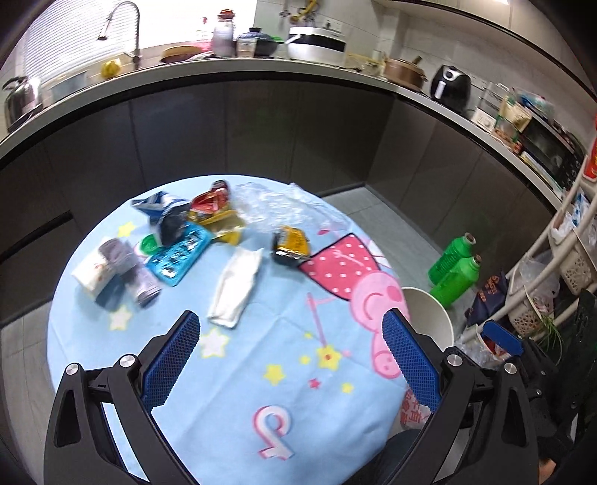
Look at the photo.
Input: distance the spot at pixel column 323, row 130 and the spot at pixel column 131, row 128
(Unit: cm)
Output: 85.3 cm
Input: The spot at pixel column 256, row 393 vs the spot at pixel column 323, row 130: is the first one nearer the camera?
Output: yep
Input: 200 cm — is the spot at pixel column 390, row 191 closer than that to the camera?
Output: yep
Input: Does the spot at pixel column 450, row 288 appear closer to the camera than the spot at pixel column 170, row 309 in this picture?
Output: nope
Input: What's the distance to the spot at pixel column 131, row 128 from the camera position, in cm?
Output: 52.4 cm
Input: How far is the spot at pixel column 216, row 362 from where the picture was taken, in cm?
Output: 22.3 cm
